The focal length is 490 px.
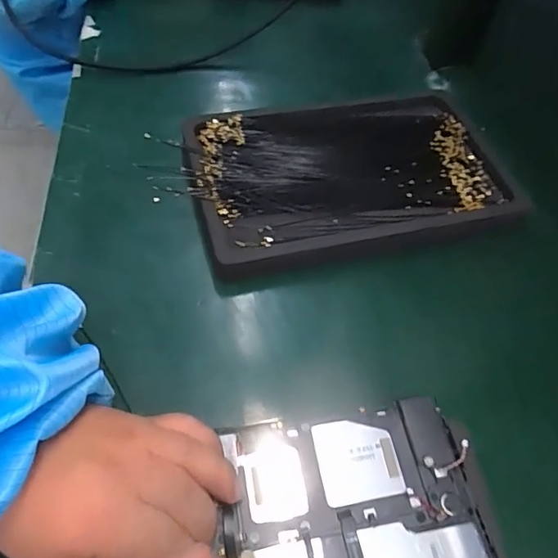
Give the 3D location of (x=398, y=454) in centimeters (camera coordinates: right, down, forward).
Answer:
(6.4, 9.4, 26.3)

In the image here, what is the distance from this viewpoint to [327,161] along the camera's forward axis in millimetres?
402

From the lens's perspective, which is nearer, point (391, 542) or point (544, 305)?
point (391, 542)

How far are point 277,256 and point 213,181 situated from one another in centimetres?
8.2

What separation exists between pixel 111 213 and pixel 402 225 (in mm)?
220

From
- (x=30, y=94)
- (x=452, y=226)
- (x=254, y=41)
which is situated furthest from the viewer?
(x=30, y=94)

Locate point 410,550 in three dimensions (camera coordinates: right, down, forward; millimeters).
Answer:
(64, 131, 239)

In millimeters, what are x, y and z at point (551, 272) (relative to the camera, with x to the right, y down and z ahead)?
(278, -6, 502)

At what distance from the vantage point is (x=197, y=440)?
0.760 feet

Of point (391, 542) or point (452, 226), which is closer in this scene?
point (391, 542)

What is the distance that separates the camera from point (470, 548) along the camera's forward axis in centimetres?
23.9

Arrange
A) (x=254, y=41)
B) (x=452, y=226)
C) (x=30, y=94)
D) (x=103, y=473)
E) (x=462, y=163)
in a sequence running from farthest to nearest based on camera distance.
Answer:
(x=30, y=94) > (x=254, y=41) > (x=462, y=163) > (x=452, y=226) > (x=103, y=473)

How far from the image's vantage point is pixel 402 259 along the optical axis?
369mm

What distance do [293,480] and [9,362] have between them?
14.6cm

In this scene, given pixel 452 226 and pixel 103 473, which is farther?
pixel 452 226

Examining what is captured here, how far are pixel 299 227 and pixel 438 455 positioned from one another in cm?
17.9

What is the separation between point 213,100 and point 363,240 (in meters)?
0.225

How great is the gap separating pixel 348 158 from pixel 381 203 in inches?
2.00

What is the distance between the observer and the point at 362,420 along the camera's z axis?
0.891 ft

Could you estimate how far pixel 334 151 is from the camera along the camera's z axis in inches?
16.10

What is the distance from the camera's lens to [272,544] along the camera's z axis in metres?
0.236

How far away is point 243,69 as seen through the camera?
491 millimetres

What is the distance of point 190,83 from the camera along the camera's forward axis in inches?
18.86
